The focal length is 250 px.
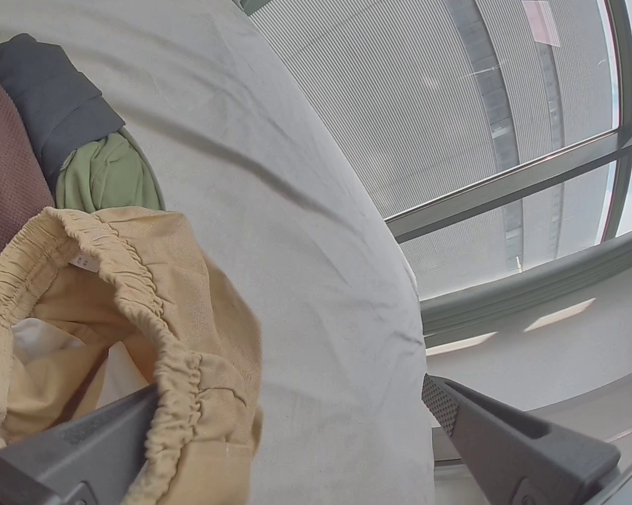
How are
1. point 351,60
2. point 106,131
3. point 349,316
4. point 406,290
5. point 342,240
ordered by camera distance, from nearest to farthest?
1. point 106,131
2. point 349,316
3. point 342,240
4. point 351,60
5. point 406,290

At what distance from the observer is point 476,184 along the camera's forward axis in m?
1.289

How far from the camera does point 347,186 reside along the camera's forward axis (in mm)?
913

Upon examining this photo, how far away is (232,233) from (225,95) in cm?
28.3

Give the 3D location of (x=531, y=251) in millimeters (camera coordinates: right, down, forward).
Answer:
(1451, -11, 1421)

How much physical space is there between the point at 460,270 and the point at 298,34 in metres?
1.637

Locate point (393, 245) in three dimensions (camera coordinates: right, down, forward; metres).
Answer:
(0.410, -0.035, 1.320)

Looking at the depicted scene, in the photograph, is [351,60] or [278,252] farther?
[351,60]

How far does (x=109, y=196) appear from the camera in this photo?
0.161 metres

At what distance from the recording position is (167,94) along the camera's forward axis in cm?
28.2

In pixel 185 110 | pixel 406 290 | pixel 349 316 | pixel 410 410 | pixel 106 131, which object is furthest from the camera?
pixel 406 290

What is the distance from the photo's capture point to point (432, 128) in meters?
1.092

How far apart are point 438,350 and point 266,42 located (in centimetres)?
234.7

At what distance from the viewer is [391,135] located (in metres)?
1.142

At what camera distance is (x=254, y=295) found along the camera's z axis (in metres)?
0.324

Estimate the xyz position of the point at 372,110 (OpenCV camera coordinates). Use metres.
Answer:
(0.262, -0.647, 1.063)

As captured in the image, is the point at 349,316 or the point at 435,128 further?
the point at 435,128

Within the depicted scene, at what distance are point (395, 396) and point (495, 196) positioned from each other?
114.3cm

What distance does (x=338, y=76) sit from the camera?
97.0 centimetres

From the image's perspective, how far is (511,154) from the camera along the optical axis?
3.670ft

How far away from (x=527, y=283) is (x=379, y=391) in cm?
162.4

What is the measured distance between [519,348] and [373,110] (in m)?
1.973
